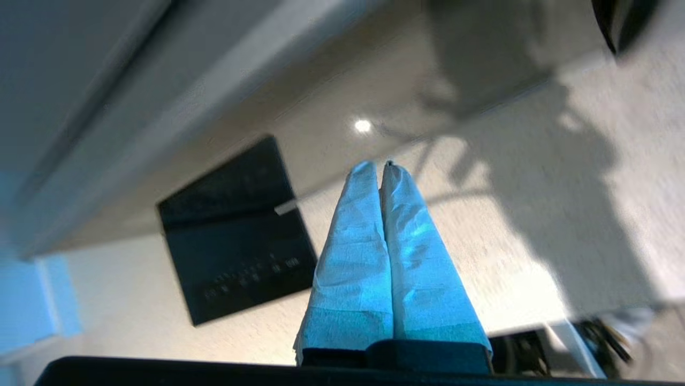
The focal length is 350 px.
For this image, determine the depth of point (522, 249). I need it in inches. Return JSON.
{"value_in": 13}

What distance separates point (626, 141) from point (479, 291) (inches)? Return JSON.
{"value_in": 7}

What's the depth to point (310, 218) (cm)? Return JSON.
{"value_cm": 44}

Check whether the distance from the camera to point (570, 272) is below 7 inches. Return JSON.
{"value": false}

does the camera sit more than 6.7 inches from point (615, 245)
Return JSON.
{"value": true}

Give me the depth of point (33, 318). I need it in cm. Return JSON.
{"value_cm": 81}

